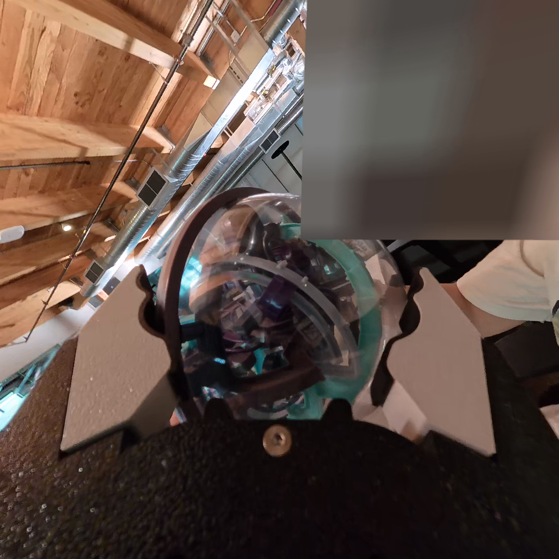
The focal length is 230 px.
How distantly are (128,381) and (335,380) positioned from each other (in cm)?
8.9

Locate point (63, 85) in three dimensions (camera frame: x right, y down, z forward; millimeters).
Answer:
(-2146, -1932, 2331)

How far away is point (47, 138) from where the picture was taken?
2.36 m

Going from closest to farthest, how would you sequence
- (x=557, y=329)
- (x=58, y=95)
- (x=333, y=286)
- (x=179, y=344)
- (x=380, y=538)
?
1. (x=380, y=538)
2. (x=179, y=344)
3. (x=333, y=286)
4. (x=557, y=329)
5. (x=58, y=95)

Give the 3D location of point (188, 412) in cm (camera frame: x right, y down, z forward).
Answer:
(-3.8, 5.5, 9.7)

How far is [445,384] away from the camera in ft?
0.21

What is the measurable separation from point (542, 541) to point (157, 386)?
0.276 ft

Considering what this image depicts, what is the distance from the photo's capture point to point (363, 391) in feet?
0.40

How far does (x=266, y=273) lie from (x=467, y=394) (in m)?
0.09

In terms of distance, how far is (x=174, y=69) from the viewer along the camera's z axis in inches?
93.08

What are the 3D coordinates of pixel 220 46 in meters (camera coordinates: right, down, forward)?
(-0.821, -3.240, 3.264)

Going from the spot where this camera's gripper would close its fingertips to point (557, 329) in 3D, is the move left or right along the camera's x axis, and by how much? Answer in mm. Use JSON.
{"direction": "right", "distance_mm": 367}

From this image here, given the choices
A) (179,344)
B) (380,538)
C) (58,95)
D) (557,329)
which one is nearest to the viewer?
(380,538)

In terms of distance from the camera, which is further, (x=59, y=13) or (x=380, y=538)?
(x=59, y=13)

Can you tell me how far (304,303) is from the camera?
11.7cm

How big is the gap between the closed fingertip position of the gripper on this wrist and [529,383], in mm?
1231

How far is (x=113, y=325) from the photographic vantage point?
0.08 meters

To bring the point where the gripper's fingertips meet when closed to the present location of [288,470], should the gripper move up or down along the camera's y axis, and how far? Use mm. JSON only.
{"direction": "down", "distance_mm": 52}

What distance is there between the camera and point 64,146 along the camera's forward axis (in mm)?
2459

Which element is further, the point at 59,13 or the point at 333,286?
the point at 59,13

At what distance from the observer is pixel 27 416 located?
58mm

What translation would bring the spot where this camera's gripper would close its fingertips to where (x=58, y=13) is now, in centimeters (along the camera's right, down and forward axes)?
(-147.3, -175.6, 141.0)

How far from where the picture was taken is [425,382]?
0.07 metres

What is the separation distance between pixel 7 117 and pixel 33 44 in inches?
27.80

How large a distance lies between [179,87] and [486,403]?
4.80 meters

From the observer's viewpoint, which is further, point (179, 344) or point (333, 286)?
point (333, 286)

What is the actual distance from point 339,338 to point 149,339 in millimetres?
84
